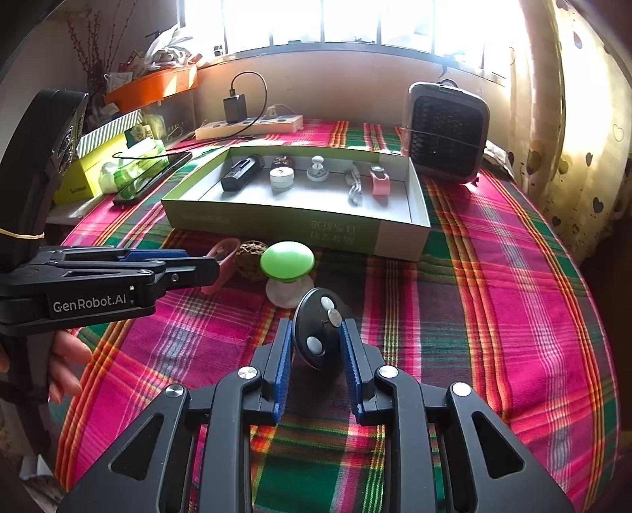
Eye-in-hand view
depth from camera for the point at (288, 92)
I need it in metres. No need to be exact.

It's about 0.52m away.

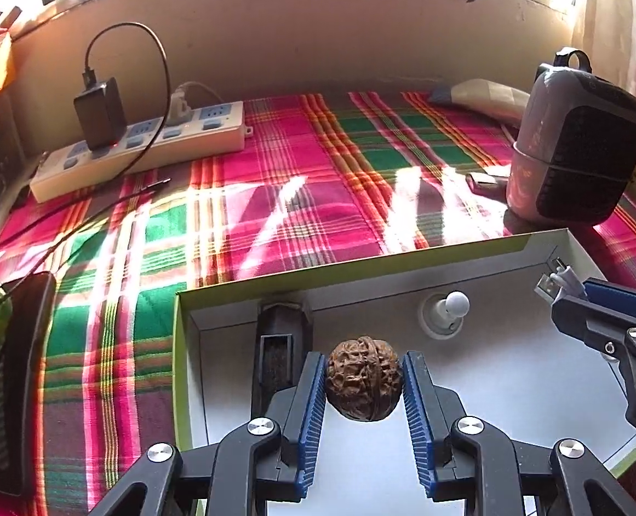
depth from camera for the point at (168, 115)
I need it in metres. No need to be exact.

It's about 0.30m away.

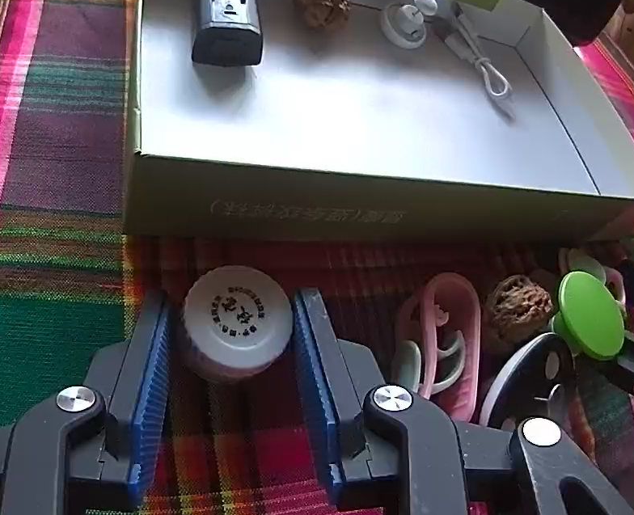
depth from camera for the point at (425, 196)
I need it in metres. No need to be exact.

It's about 0.14m away.

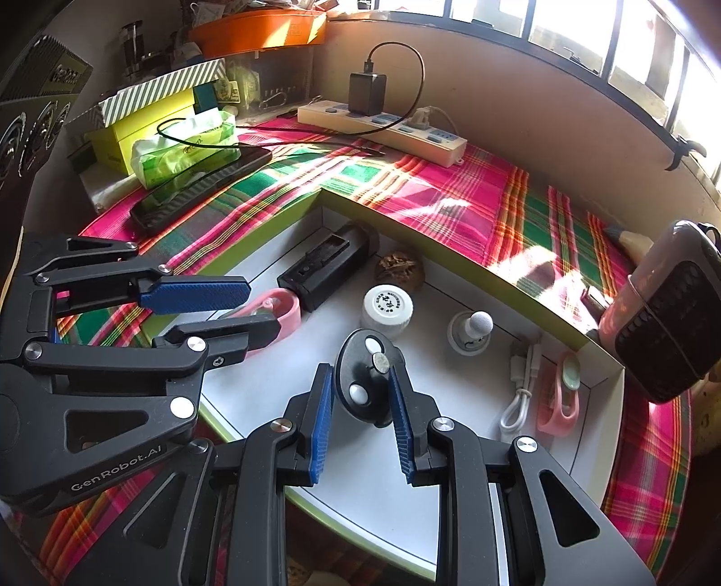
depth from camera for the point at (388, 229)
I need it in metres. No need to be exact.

It's about 0.17m away.

